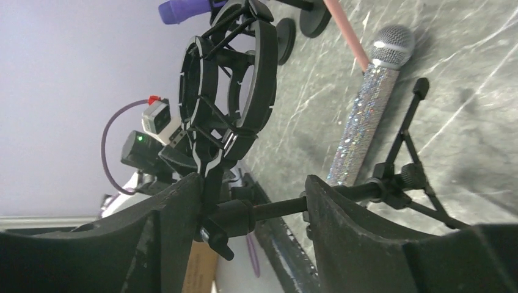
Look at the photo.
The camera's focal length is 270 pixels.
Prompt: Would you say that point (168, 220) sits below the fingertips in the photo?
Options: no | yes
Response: yes

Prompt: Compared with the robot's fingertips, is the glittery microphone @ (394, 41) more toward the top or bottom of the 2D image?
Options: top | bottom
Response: top

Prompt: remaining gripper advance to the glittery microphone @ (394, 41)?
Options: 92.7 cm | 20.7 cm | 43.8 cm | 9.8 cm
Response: 20.7 cm

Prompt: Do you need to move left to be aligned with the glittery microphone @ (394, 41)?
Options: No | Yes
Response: No

